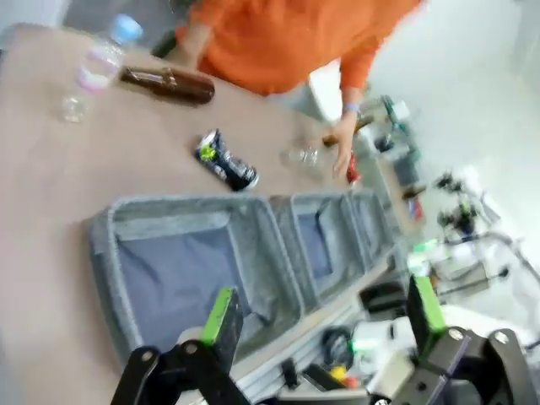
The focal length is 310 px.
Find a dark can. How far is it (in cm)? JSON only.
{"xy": [225, 159], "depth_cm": 54.2}
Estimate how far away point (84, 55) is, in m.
0.40
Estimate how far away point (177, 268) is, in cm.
41.6
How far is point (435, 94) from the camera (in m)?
3.07
